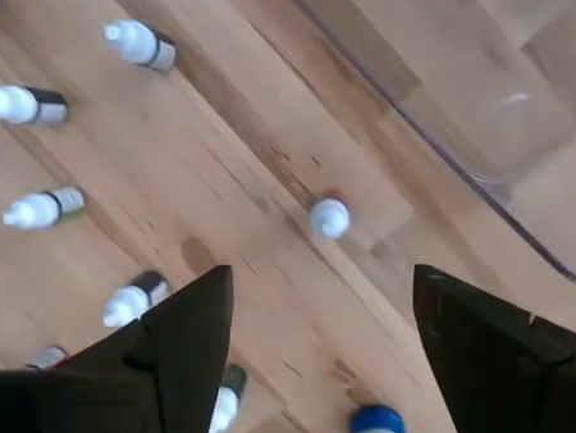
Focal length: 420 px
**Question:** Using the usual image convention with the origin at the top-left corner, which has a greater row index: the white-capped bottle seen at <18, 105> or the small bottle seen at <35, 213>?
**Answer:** the small bottle

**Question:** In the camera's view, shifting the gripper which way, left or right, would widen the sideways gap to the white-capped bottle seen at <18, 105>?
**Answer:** right

